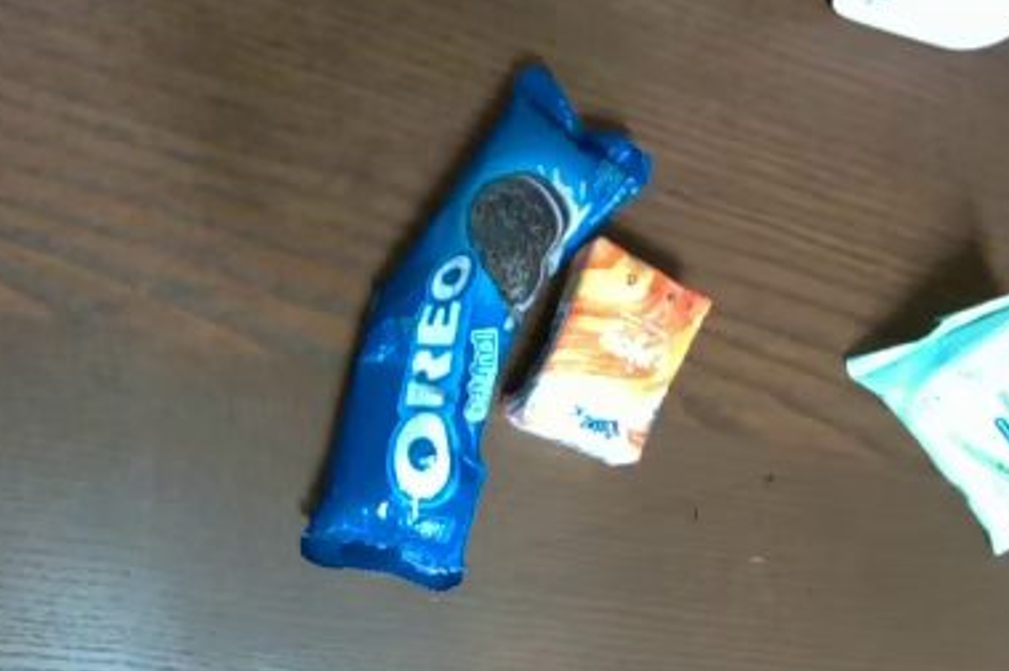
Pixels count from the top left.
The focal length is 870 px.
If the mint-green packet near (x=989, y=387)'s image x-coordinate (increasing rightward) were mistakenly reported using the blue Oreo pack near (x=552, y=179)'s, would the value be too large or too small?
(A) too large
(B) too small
B
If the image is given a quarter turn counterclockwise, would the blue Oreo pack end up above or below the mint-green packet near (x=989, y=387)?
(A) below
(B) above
A
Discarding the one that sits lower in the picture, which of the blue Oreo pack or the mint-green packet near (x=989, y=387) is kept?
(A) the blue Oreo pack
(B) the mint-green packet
A
